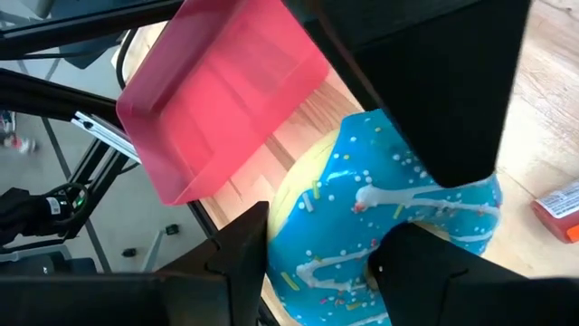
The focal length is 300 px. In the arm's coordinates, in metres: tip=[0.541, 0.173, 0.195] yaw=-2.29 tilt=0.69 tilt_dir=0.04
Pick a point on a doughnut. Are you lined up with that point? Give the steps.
Doughnut: pixel (380, 217)
Spot straight below the gripper: (318, 214)
Gap right in the image ≈ 0.028 m
Gap up in the image ≈ 0.000 m
Image right, in the arm's axes = (cos(yaw), sin(yaw)) = (cos(-2.29), sin(-2.29)) = (-0.659, -0.752)
Image up, in the arm's axes = (-sin(yaw), cos(yaw)) = (0.752, -0.659)
Move = gap right × image right + gap up × image up = 0.028 × (-0.659, -0.752) + 0.000 × (0.752, -0.659) = (-0.018, -0.021) m
New position = tip + move = (0.541, 0.173) + (-0.018, -0.021) = (0.523, 0.152) m
Distance to move = √((-0.018)² + (-0.021)²) = 0.028 m
Lined up (within 0.02 m)? 0.028 ≥ 0.02, so no
